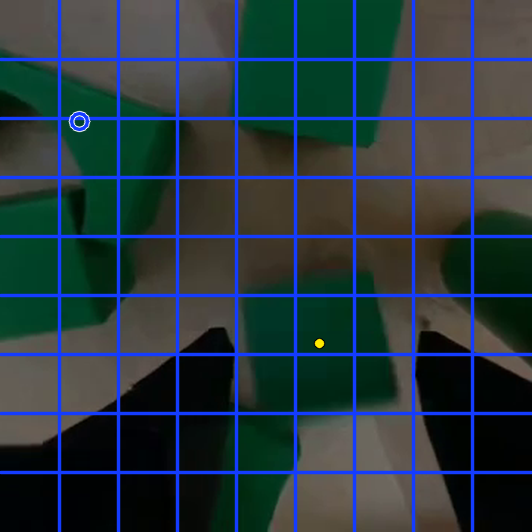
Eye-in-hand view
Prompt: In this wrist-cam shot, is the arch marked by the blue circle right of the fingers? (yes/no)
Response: No

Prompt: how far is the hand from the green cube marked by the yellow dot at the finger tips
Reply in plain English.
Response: Straight-line range from the fingertips to the green cube marked by the yellow dot: 0.4 cm.

